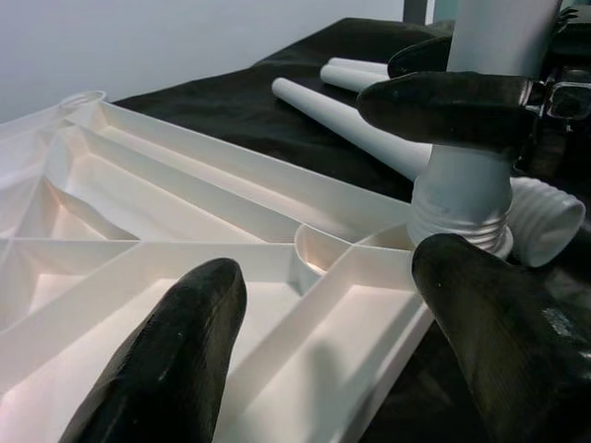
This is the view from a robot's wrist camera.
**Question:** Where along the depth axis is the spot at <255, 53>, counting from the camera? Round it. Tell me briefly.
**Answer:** Approximately 67 centimetres.

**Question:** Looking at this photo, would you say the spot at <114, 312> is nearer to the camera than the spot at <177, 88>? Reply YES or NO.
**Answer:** YES

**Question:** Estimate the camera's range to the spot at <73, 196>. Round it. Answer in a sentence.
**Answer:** That's 33 centimetres.

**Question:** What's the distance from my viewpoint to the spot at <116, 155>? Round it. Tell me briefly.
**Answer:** 37 centimetres, roughly.

